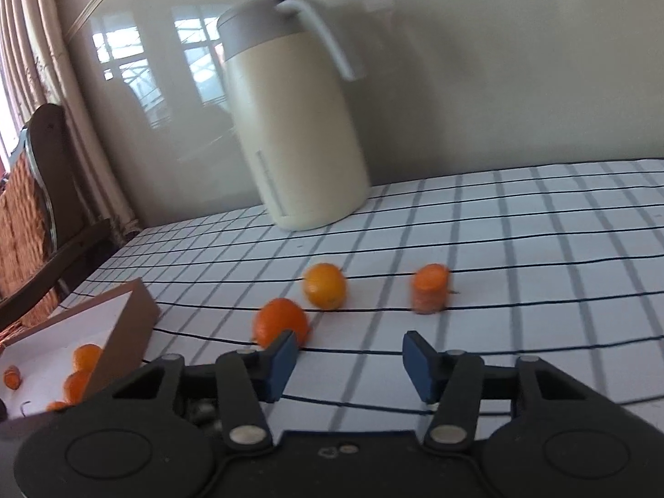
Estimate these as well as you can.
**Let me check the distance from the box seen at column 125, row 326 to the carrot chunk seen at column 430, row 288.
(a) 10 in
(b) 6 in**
a

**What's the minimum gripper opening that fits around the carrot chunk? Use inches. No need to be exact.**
1 in.

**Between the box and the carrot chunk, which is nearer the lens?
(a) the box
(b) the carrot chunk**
b

